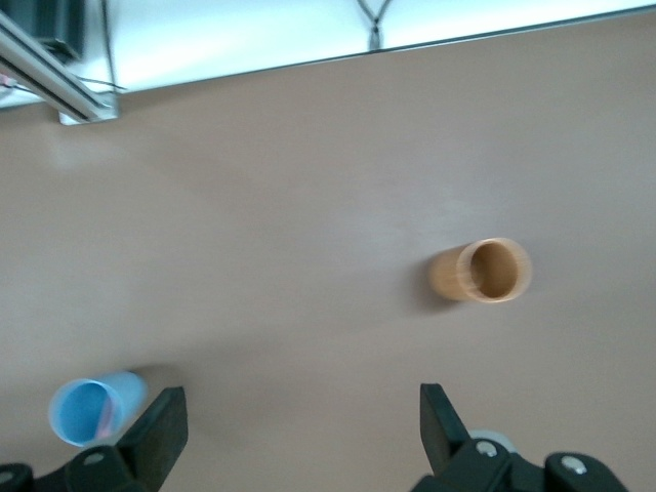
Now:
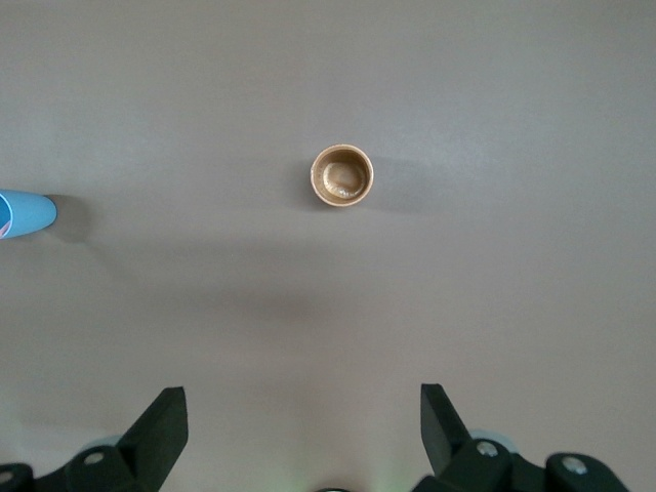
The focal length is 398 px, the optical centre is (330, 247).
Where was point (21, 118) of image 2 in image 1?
[92, 290]
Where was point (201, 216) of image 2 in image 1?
[313, 349]
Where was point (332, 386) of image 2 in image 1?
out of view
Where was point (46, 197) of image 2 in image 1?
[131, 372]
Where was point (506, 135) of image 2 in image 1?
[593, 195]
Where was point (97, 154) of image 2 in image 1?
[185, 309]
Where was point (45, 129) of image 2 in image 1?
[121, 296]
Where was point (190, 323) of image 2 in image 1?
[323, 477]
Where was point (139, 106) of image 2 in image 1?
[225, 248]
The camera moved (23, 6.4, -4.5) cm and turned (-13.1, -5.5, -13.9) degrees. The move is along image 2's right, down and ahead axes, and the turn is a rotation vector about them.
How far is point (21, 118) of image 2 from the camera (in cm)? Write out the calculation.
Match in image 1: (92, 290)
Lens distortion: small
Without the rotation = (92, 290) rotated by (13.1, 5.5, 13.9) degrees = (145, 147)
Disparity in x = 145 - 21 = 124 px
Pixels from centre = 145 - 330 = -185 px
Depth = (focal length · move right - pixels from centre · move ahead) / disparity = (398 · 23 - (-185) · (-4.5)) / 124 = (9154 - 832.5) / 124 = 8321.5 / 124 = 67.1 cm
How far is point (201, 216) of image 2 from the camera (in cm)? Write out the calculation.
Match in image 1: (313, 349)
Lens distortion: small
Without the rotation = (313, 349) rotated by (13.1, 5.5, 13.9) degrees = (339, 254)
Disparity in x = 339 - 201 = 138 px
Pixels from centre = 339 - 330 = 9 px
Depth = (focal length · move right - pixels from centre · move ahead) / disparity = (398 · 23 - 9 · (-4.5)) / 138 = (9154 - (-40.5)) / 138 = 9194.5 / 138 = 66.6 cm
